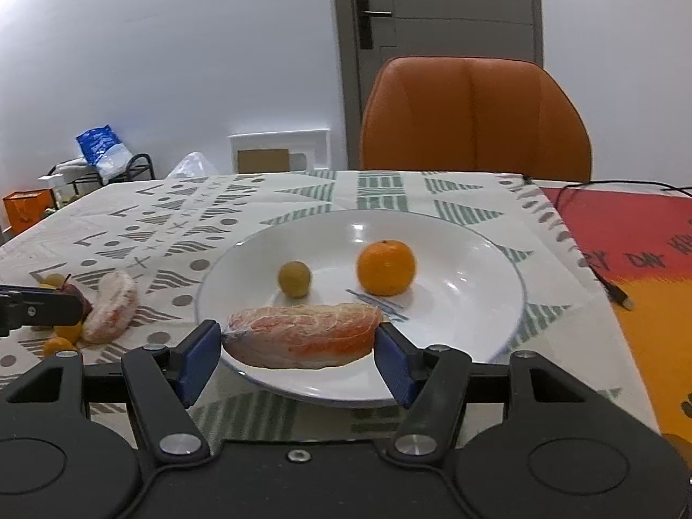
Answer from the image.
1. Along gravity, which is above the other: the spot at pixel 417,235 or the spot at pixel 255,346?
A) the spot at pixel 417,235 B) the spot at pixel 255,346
B) the spot at pixel 255,346
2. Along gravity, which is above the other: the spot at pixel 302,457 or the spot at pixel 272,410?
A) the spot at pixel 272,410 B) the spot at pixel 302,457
B) the spot at pixel 302,457
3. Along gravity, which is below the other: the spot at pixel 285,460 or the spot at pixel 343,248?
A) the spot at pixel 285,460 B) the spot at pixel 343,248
B) the spot at pixel 343,248
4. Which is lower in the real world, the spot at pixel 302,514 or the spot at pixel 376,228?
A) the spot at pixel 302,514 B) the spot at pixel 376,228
B) the spot at pixel 376,228
